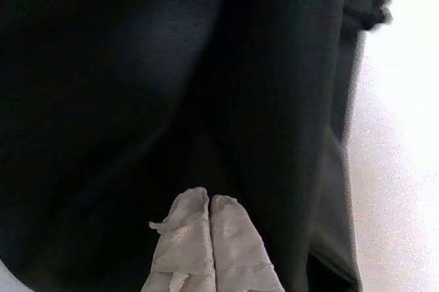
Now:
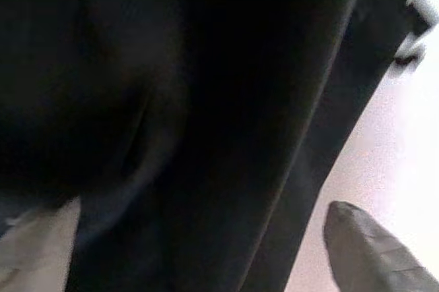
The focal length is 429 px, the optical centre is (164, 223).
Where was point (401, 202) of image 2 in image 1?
[425, 164]
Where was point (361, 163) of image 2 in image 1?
[373, 134]
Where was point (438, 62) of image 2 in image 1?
[404, 46]
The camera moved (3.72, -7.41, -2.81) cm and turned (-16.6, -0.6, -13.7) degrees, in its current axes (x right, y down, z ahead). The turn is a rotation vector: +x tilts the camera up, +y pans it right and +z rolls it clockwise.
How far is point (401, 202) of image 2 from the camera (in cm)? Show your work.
Match in image 1: (425, 164)
Lens distortion: small
With the camera's turn undone = (425, 164) rotated by (16.6, 0.6, 13.7) degrees = (471, 101)
Parallax in y = 101 - 202 = -101 px
Pixels from centre = 101 - 223 = -122 px
Depth = (focal length * move down - pixels from centre * move ahead) / parallax = (429 * (-7.41) - (-122) * (-2.81)) / (-101) = (-3178.89 - 342.82) / (-101) = -3521.71 / (-101) = 34.9 cm
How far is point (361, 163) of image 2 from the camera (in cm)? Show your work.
Match in image 1: (373, 134)
Lens distortion: small
With the camera's turn undone = (373, 134) rotated by (16.6, 0.6, 13.7) degrees = (430, 53)
Parallax in y = 53 - 163 = -110 px
Pixels from centre = 53 - 223 = -170 px
Depth = (focal length * move down - pixels from centre * move ahead) / parallax = (429 * (-7.41) - (-170) * (-2.81)) / (-110) = (-3178.89 - 477.7) / (-110) = -3656.59 / (-110) = 33.2 cm
